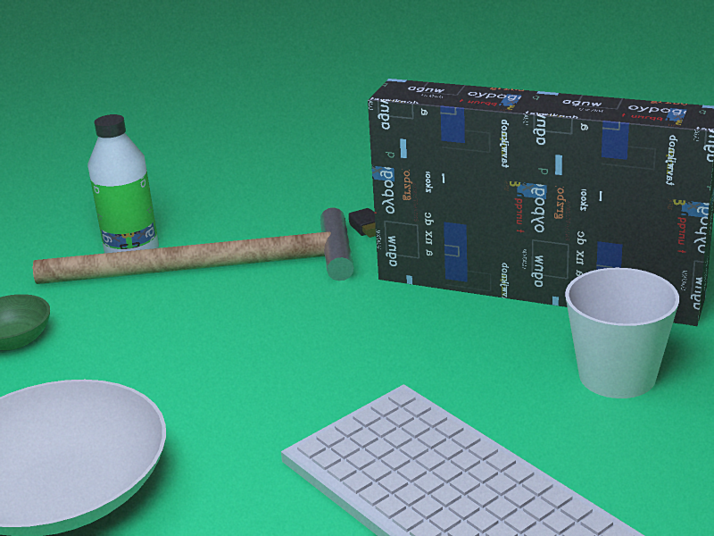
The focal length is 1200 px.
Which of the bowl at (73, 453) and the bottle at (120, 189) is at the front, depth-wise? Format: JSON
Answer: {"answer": "bowl"}
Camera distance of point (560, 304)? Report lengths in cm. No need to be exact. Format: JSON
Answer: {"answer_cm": 113}
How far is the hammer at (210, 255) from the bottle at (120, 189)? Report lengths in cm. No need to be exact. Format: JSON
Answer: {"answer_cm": 11}
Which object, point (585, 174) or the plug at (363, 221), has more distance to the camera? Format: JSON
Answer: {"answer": "plug at (363, 221)"}
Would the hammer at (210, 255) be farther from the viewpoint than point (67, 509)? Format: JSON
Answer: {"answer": true}
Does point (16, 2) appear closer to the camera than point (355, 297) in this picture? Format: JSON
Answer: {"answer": false}
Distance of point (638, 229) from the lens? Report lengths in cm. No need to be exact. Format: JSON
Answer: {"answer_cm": 106}
